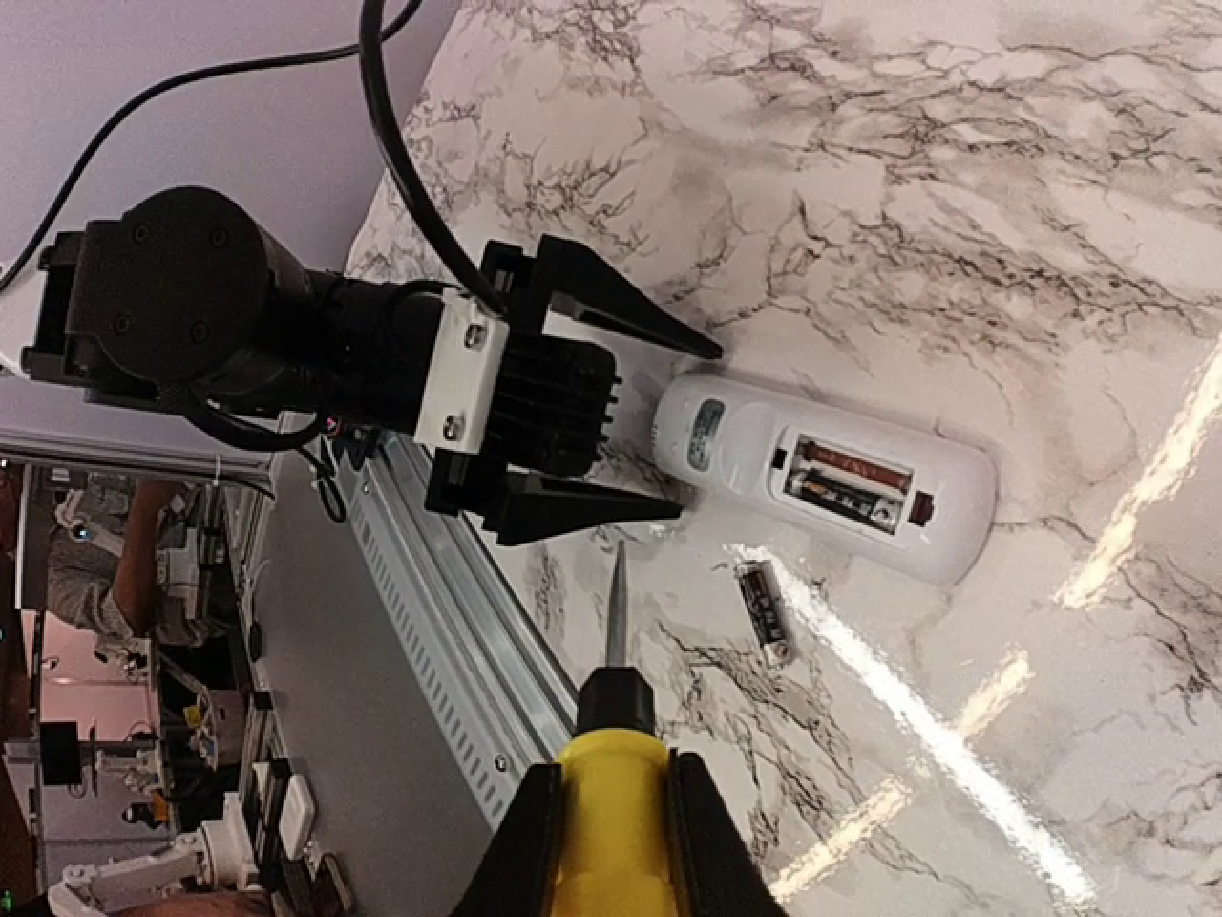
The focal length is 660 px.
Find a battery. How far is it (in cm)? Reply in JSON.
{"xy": [753, 574], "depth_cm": 24.3}
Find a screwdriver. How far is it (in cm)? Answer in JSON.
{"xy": [613, 874], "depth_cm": 7.0}
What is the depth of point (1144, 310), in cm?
14.8
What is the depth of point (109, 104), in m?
0.48
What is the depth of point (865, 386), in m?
0.22
